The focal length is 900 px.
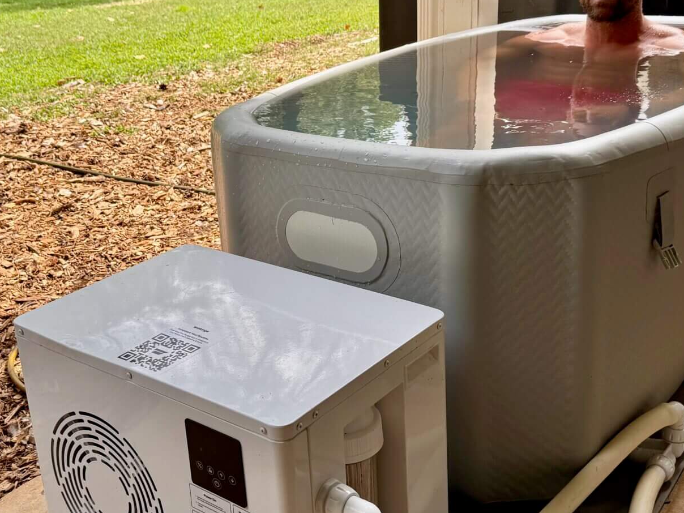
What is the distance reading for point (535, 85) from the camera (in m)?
2.13

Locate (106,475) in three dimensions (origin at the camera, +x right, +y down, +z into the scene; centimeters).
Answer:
(-32, 30, 123)

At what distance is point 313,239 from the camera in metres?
1.48

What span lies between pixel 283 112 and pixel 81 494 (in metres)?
0.80

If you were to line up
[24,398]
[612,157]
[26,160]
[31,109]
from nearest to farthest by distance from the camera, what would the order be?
1. [612,157]
2. [24,398]
3. [26,160]
4. [31,109]

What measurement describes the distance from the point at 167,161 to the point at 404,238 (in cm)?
261

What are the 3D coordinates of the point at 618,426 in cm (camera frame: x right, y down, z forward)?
(46, 28, 153)

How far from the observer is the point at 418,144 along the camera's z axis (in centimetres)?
162

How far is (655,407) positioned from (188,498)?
2.90 feet

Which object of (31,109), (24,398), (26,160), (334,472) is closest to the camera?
(334,472)

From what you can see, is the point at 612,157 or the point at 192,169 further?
the point at 192,169

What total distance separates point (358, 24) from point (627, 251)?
579 centimetres

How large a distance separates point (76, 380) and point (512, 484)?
0.73 m

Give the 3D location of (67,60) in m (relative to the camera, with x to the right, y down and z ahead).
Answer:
(-1.79, -1.28, 5.77)

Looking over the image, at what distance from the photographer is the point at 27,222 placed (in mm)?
3084

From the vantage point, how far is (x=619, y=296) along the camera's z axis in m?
1.41

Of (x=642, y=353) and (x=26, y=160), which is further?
(x=26, y=160)

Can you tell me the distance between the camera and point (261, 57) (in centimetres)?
572

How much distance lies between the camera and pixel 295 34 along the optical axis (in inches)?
257

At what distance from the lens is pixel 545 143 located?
64.1 inches

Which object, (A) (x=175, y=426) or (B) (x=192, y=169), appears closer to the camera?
(A) (x=175, y=426)

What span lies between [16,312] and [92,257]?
1.38 ft

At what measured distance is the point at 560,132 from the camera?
174cm
